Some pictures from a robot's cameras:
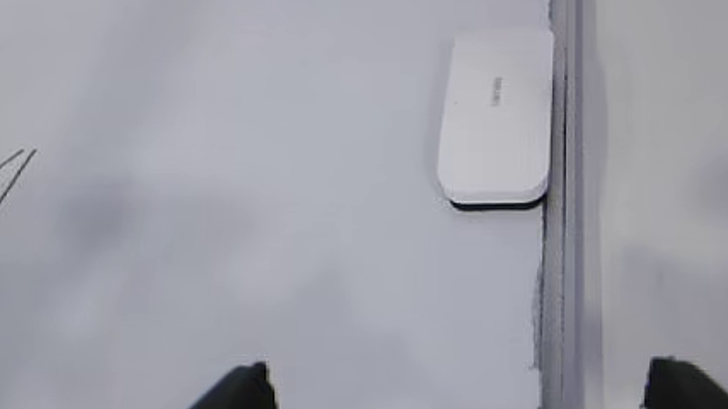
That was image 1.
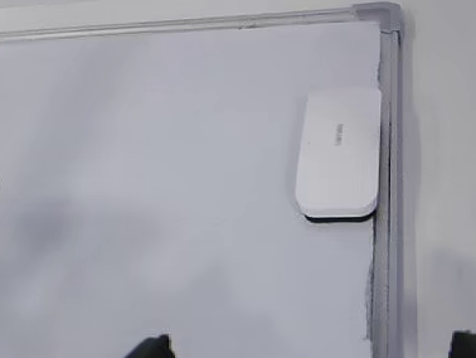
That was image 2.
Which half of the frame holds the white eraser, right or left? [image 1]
right
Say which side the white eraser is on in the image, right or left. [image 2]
right
